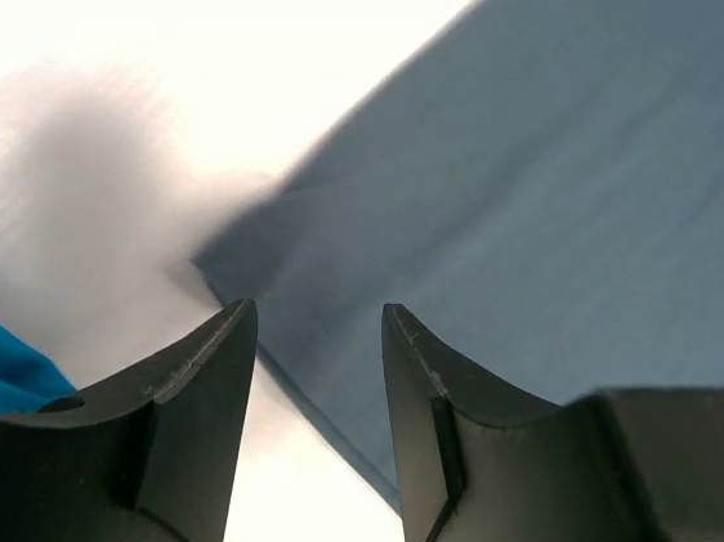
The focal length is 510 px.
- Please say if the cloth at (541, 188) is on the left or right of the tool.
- Confirmed: right.
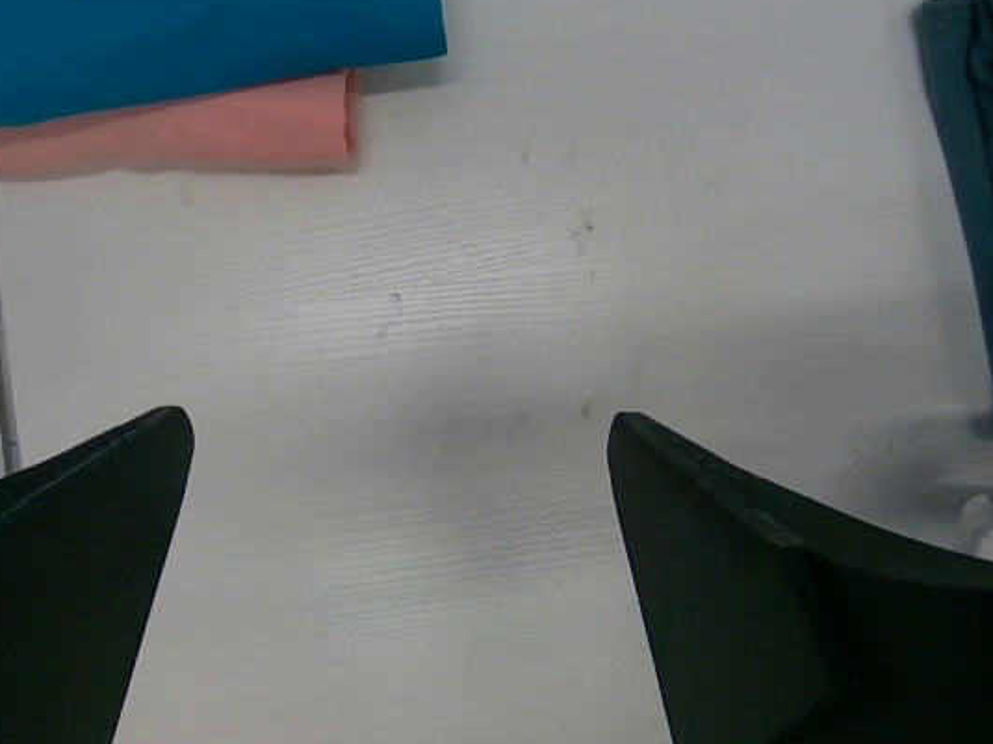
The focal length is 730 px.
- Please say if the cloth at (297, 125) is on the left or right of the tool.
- Confirmed: left.
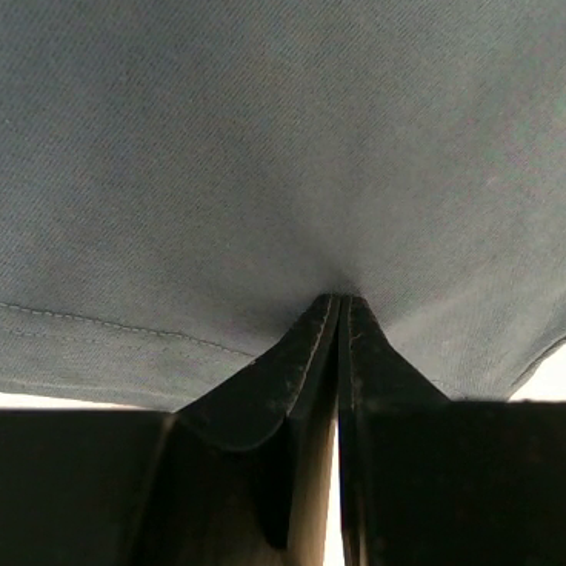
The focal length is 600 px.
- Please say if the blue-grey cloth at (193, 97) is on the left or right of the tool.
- Confirmed: left.
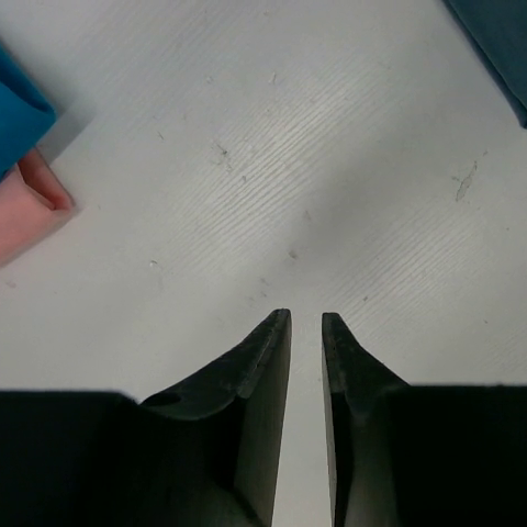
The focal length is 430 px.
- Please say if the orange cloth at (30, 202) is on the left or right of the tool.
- Confirmed: left.
